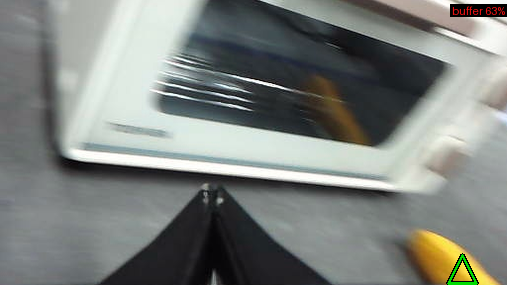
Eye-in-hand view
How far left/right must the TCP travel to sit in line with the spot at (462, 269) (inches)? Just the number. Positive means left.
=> -7.6
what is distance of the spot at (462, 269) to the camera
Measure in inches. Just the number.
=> 13.8
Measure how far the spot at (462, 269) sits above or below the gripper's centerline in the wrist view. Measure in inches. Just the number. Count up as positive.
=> -6.6
